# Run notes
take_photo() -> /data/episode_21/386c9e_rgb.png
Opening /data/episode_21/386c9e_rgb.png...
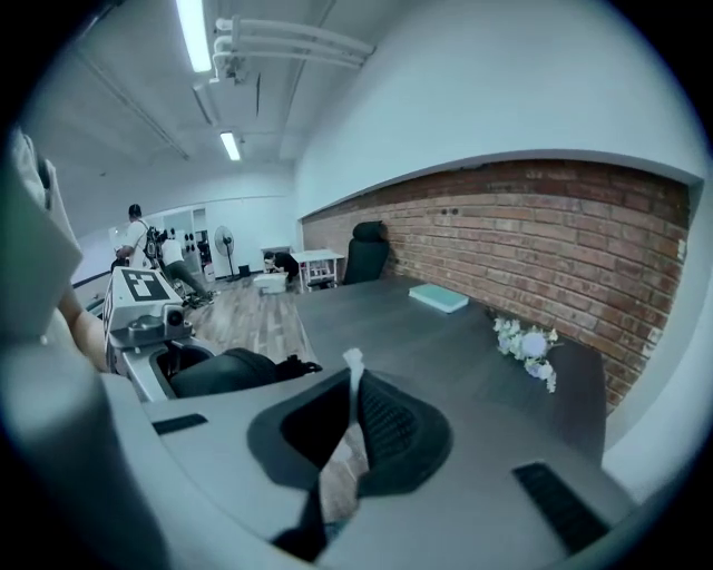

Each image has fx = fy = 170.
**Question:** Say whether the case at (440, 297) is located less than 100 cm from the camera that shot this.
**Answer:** yep

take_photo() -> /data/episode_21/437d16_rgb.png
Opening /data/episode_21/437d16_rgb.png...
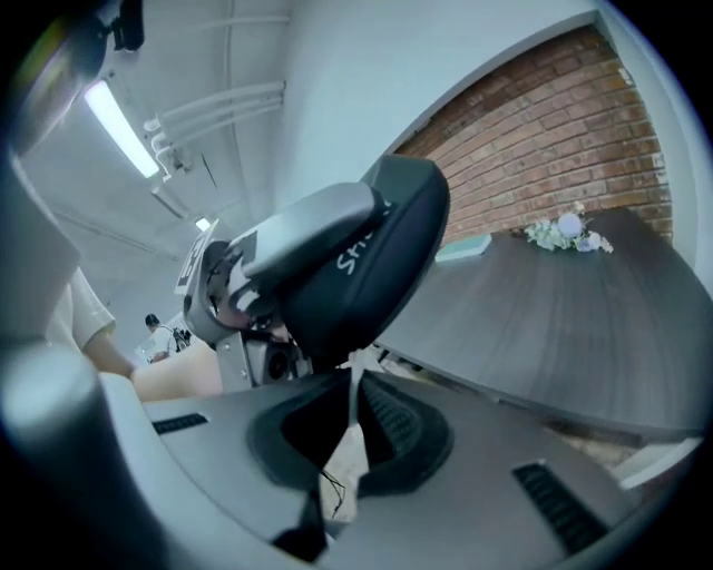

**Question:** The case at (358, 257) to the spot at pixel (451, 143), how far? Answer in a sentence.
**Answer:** In the real scene, the case at (358, 257) and the spot at pixel (451, 143) are separated by 97.7 cm, point to point.

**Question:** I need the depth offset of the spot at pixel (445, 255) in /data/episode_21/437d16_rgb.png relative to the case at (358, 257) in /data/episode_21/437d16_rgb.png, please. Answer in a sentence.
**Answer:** The extra depth of the spot at pixel (445, 255) in /data/episode_21/437d16_rgb.png over the case at (358, 257) in /data/episode_21/437d16_rgb.png is 65.7 cm.

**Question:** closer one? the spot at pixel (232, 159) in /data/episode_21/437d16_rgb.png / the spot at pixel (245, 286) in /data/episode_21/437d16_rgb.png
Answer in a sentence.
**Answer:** Comparing the spot at pixel (232, 159) in /data/episode_21/437d16_rgb.png with the spot at pixel (245, 286) in /data/episode_21/437d16_rgb.png, the nearer to the camera is the spot at pixel (245, 286) in /data/episode_21/437d16_rgb.png.

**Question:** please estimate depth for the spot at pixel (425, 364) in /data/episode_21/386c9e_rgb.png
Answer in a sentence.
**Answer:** From the lens, the spot at pixel (425, 364) in /data/episode_21/386c9e_rgb.png is about 40.3 cm away.

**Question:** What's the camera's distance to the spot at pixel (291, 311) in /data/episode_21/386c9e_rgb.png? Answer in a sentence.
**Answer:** The spot at pixel (291, 311) in /data/episode_21/386c9e_rgb.png has a depth from the camera of 228.2 cm.

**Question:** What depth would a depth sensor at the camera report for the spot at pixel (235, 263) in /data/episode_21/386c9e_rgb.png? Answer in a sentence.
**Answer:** Seen from the camera, the spot at pixel (235, 263) in /data/episode_21/386c9e_rgb.png lies at a depth of 384.0 cm.

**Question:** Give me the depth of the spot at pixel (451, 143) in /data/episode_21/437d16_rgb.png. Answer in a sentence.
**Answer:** The estimated depth of the spot at pixel (451, 143) in /data/episode_21/437d16_rgb.png from the camera is 61.2 cm.

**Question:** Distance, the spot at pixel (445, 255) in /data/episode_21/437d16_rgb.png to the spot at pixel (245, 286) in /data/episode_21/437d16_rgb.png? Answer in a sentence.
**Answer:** The spot at pixel (245, 286) in /data/episode_21/437d16_rgb.png lies at a distance from the spot at pixel (445, 255) in /data/episode_21/437d16_rgb.png of about 82.5 cm.

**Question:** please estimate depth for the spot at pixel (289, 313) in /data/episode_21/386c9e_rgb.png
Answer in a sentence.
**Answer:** The spot at pixel (289, 313) in /data/episode_21/386c9e_rgb.png lies at roughly 222.9 cm from the camera.

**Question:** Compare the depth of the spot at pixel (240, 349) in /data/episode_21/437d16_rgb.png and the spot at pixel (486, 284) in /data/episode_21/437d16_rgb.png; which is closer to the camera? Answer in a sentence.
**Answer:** Checking the spot at pixel (240, 349) in /data/episode_21/437d16_rgb.png against the spot at pixel (486, 284) in /data/episode_21/437d16_rgb.png, the one with less depth is the spot at pixel (240, 349) in /data/episode_21/437d16_rgb.png.

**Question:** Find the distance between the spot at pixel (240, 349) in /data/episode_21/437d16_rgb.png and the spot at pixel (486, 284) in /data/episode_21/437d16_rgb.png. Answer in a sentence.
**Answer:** In the real scene, the spot at pixel (240, 349) in /data/episode_21/437d16_rgb.png and the spot at pixel (486, 284) in /data/episode_21/437d16_rgb.png are separated by 54.2 cm, point to point.

